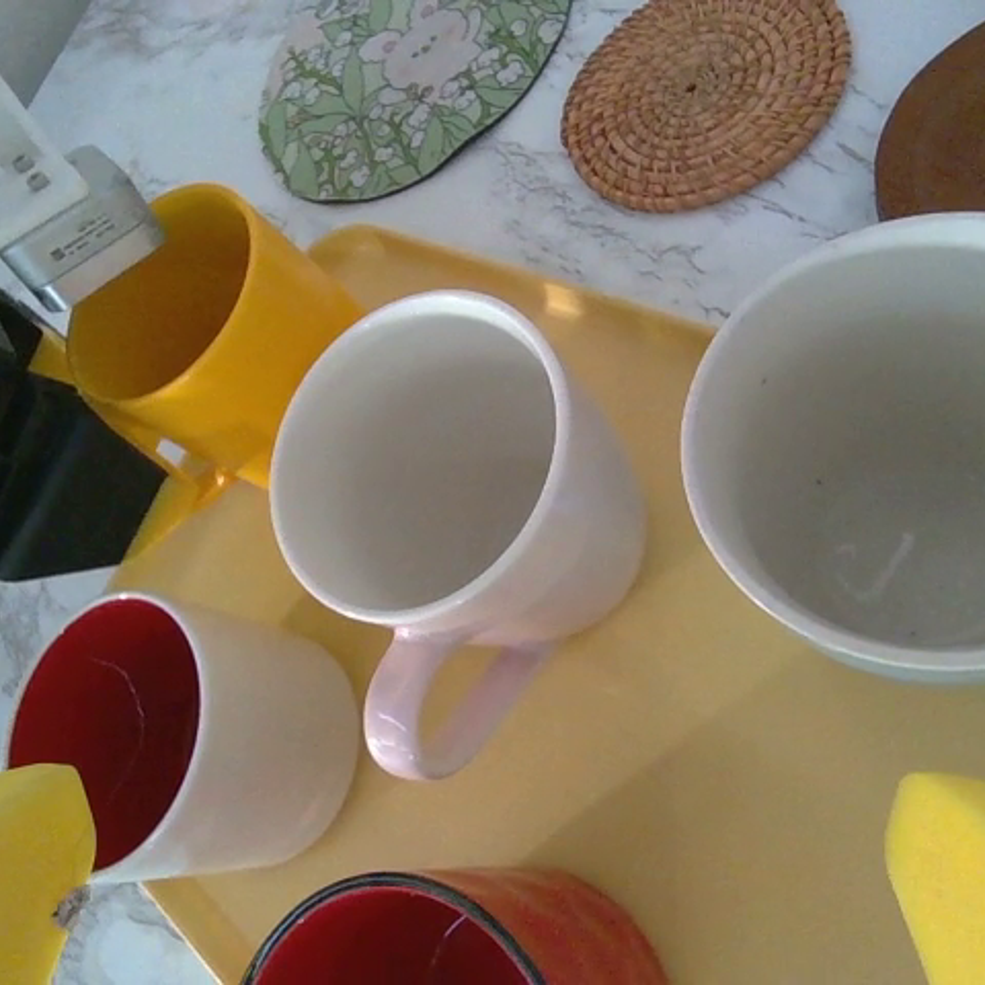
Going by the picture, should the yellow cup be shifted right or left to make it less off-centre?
right
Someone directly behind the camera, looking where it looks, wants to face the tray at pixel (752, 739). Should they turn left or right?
right
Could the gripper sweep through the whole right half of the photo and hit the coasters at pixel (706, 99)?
yes
